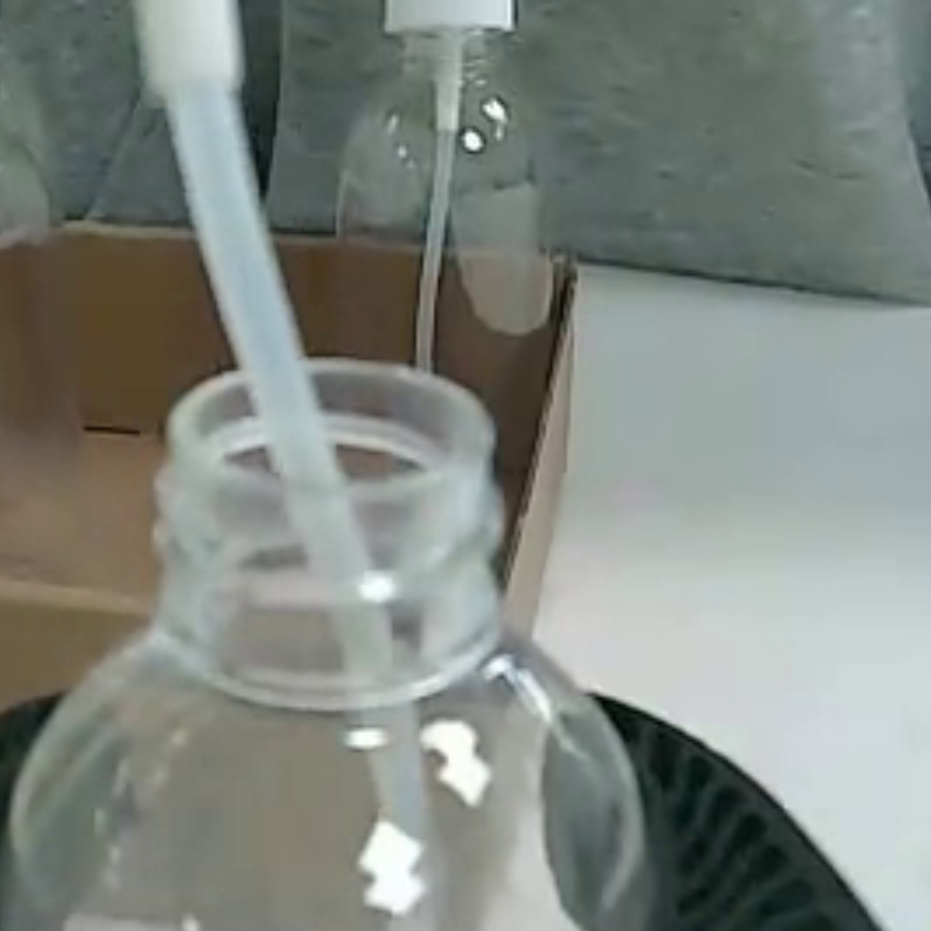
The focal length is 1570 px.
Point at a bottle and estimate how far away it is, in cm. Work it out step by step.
Pixel: (302, 890)
Edge pixels: (12, 824), (644, 865)
Apparent size = sqrt((644 - 12)^2 + (865 - 824)^2) = 633 px
Actual size: about 4.5 cm
Depth = focal length * actual size / apparent size = 1570 * 4.5 / 633 = 11.2 cm
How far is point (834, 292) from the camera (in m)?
0.505
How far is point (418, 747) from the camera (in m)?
0.110
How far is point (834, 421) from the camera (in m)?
0.425
